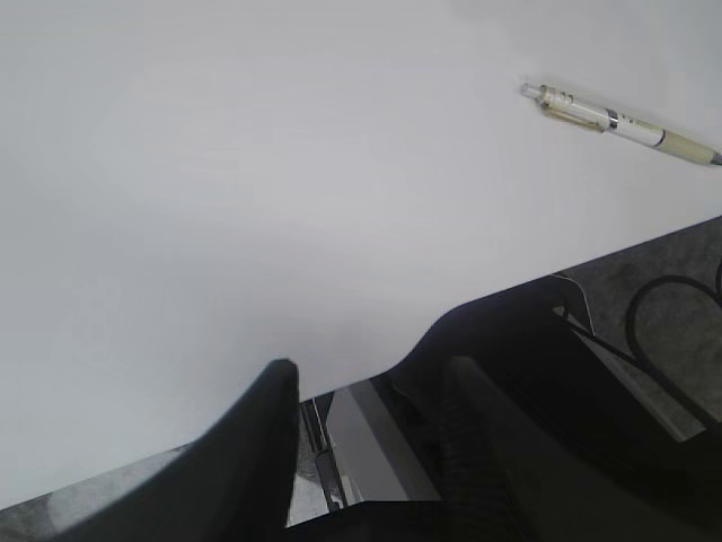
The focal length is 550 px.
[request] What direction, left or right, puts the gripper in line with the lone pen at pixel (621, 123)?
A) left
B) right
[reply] B)
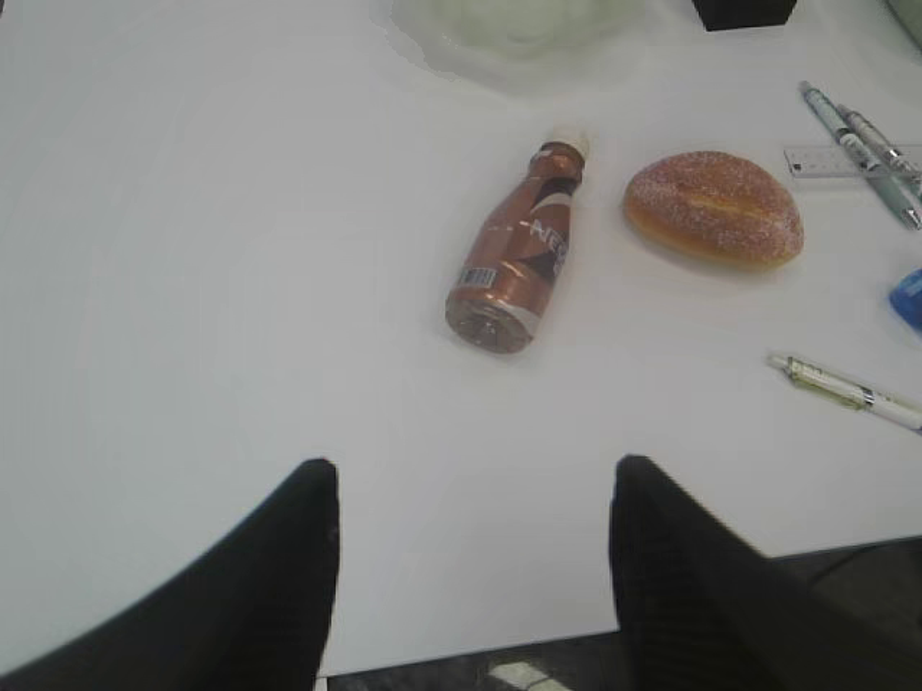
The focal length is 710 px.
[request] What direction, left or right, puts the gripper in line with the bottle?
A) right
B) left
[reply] A)
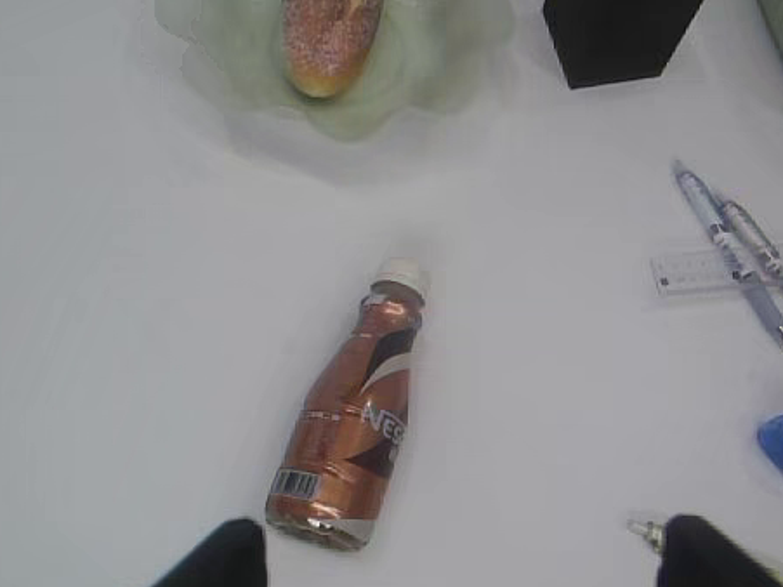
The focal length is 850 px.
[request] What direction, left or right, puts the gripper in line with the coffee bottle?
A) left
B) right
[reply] A)
